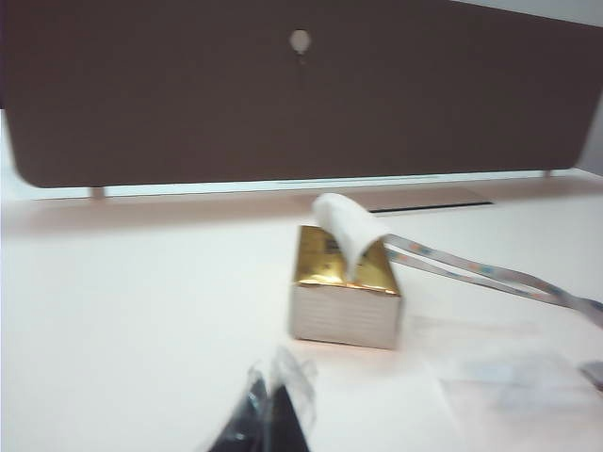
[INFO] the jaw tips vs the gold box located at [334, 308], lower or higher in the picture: lower
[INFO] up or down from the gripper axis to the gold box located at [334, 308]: down
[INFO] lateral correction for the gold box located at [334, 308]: right
